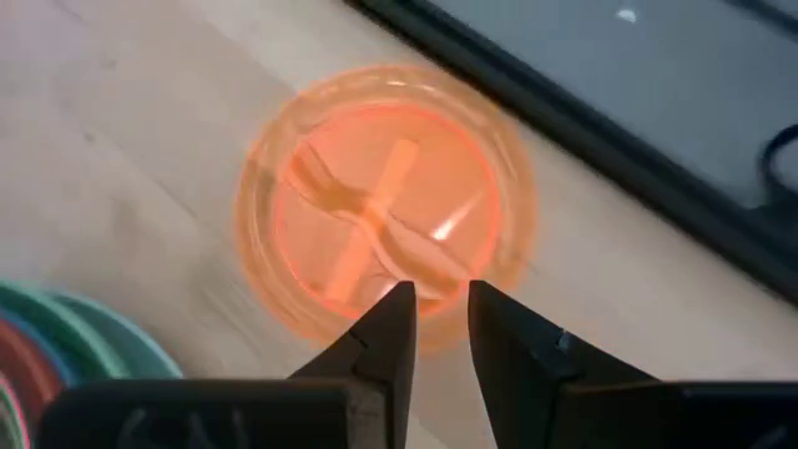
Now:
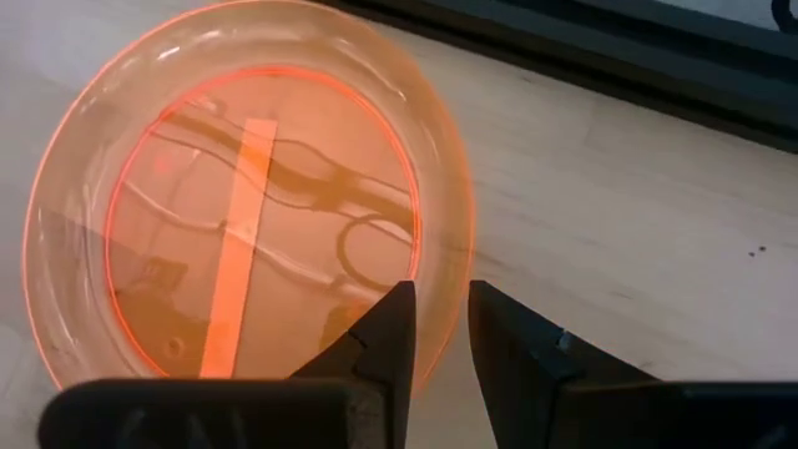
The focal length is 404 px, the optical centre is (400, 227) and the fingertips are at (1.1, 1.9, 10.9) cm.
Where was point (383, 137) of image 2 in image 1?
[486, 178]
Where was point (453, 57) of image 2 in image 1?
[542, 146]
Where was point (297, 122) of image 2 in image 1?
[431, 150]
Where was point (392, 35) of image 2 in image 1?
[507, 119]
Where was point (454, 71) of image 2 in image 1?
[539, 153]
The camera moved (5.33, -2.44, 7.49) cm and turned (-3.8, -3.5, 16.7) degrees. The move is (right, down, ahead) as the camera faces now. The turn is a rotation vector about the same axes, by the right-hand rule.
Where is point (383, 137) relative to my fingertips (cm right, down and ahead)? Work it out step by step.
In image 1: (486, 178)
Lens distortion: small
Corrected for the turn = (486, 178) rotated by (3.8, 3.5, -16.7) degrees = (491, 123)
Disparity in x = 491 - 383 = 108 px
Pixels from centre = 491 - 400 = 91 px
Depth = (focal length * move right - pixels from centre * move ahead) / disparity = (404 * 5.33 - 91 * 7.49) / 108 = (2153.32 - 681.59) / 108 = 1471.73 / 108 = 13.6 cm
Right of the camera = (x - centre x) * depth / focal length = (383 - 400) * 13.6 / 404 = -0.6 cm
Down from the camera = (y - centre y) * depth / focal length = (137 - 227) * 13.6 / 404 = -3.0 cm
Offset = (right, down, depth) - fingertips = (-0.6, -3.0, 13.6) - (1.1, 1.9, 10.9) = (-1.7, -4.9, 2.7) cm
Between the fingers? no
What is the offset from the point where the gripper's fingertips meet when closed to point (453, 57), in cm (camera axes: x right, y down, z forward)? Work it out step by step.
In image 1: (542, 146)
Lens distortion: small
Corrected for the turn = (542, 146) rotated by (3.8, 3.5, -16.7) degrees = (538, 73)
Disparity in x = 538 - 453 = 85 px
Pixels from centre = 538 - 400 = 138 px
Depth = (focal length * move right - pixels from centre * move ahead) / disparity = (404 * 5.33 - 138 * 7.49) / 85 = (2153.32 - 1033.62) / 85 = 1119.7 / 85 = 13.2 cm
Right of the camera = (x - centre x) * depth / focal length = (453 - 400) * 13.2 / 404 = 1.7 cm
Down from the camera = (y - centre y) * depth / focal length = (57 - 227) * 13.2 / 404 = -5.6 cm
Offset = (right, down, depth) - fingertips = (1.7, -5.6, 13.2) - (1.1, 1.9, 10.9) = (0.6, -7.5, 2.3) cm
Between the fingers? no
